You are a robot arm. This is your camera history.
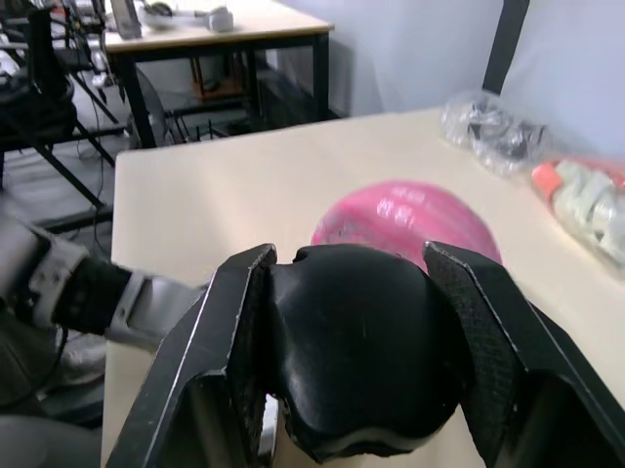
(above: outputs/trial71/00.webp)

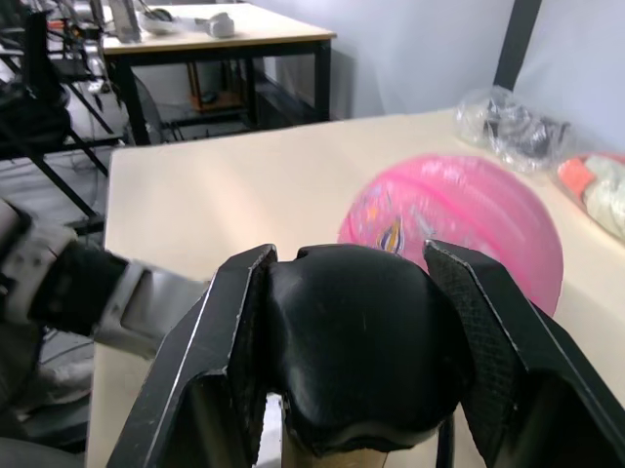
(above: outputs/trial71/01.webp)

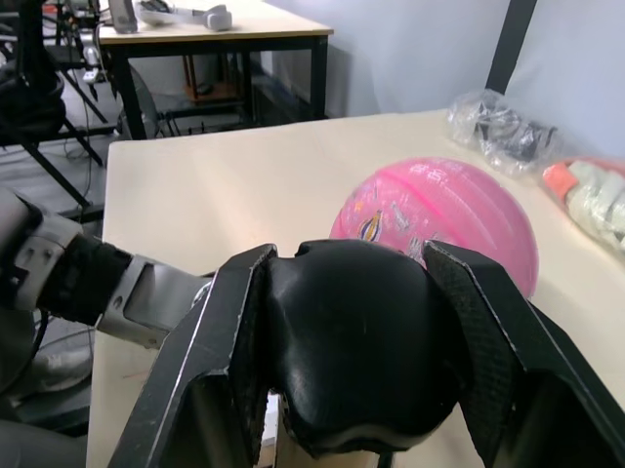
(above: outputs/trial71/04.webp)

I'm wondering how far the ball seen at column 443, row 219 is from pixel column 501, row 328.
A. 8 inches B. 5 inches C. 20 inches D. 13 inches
A
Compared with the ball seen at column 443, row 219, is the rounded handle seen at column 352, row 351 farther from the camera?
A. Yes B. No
B
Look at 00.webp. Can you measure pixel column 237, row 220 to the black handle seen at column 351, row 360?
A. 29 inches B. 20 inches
B
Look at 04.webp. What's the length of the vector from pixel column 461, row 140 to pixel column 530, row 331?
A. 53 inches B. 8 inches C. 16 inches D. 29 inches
D
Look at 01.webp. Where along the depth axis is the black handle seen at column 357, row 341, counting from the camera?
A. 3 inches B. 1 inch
A
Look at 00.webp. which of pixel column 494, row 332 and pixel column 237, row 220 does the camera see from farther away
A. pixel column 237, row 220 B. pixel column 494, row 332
A
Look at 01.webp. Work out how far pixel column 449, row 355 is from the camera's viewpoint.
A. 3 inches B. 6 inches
A
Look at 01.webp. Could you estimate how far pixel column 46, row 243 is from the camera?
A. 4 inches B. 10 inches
B
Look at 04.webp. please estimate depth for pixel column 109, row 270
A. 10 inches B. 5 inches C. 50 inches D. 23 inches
A
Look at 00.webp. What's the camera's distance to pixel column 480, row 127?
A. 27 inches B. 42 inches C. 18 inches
A
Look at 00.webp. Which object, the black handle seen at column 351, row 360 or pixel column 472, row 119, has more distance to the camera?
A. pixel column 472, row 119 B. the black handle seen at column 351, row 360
A
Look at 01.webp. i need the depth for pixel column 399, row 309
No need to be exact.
3 inches.
